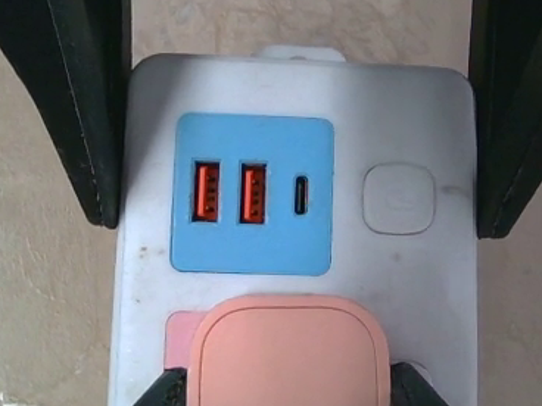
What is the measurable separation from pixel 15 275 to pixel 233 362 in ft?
0.51

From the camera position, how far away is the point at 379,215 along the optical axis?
0.402 feet

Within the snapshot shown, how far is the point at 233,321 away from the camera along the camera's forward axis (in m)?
0.08

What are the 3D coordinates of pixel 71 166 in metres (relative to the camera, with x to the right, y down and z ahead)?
(-0.037, -0.007, 0.107)

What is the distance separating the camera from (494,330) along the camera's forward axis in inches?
9.17

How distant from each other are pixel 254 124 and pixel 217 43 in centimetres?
13.9

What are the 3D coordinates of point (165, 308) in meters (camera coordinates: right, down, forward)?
(-0.022, 0.022, 0.120)

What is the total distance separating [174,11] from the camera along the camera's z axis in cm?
25.4

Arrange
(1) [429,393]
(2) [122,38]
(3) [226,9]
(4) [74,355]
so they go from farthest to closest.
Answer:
(3) [226,9], (4) [74,355], (2) [122,38], (1) [429,393]

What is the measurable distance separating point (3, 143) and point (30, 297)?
0.06 m

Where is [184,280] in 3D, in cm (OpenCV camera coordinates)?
(-1.8, 1.6, 12.0)

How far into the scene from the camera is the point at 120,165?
119mm

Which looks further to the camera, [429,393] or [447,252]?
[447,252]

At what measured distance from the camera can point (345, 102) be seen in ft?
0.41

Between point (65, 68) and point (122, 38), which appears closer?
point (65, 68)

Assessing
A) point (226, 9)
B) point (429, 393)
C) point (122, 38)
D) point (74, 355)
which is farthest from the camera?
point (226, 9)

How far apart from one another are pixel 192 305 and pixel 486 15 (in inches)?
3.26

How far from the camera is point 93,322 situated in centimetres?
20.7

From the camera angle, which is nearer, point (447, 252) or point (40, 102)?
point (40, 102)

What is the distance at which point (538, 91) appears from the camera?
3.68 inches

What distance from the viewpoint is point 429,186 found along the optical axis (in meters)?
0.12

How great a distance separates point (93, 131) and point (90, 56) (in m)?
0.01
